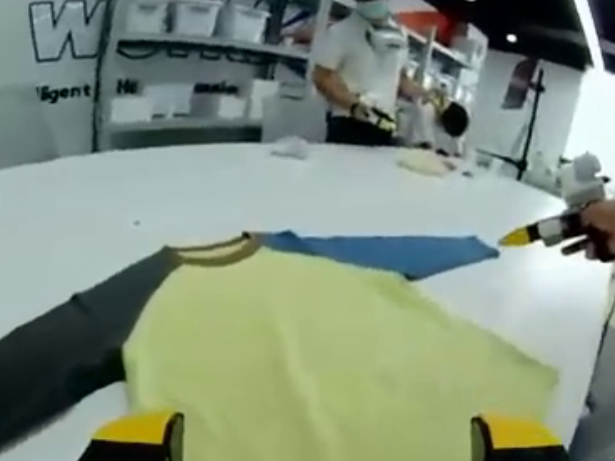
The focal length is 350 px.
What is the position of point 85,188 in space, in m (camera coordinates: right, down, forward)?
(-0.457, -0.095, 0.625)

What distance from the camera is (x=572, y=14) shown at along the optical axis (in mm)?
2928

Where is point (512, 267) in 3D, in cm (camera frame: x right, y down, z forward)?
(36.3, 5.9, 55.2)

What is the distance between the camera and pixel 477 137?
479.1cm

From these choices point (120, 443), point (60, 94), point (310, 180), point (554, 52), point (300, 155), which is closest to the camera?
point (120, 443)

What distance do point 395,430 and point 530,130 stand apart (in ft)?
7.47

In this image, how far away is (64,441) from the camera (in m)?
0.17

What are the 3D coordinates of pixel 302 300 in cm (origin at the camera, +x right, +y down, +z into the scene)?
(-0.6, 7.5, 37.7)

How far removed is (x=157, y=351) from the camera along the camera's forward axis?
26.5cm

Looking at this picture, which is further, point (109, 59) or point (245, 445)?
point (109, 59)

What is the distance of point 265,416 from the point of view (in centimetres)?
22.7

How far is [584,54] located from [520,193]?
15.581 ft

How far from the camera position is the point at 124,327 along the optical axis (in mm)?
287

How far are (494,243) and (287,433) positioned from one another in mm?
598

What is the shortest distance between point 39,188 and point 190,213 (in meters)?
0.40

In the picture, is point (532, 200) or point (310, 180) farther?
point (532, 200)

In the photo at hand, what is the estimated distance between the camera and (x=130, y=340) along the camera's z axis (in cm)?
27.0

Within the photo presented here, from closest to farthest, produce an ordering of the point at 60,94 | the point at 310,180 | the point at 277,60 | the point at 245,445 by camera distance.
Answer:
the point at 245,445 < the point at 310,180 < the point at 60,94 < the point at 277,60

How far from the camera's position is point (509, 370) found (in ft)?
0.98

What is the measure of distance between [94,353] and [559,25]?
226.20 inches

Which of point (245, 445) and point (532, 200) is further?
point (532, 200)

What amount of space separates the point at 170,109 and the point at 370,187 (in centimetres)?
188.0

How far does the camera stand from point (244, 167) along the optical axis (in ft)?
2.97
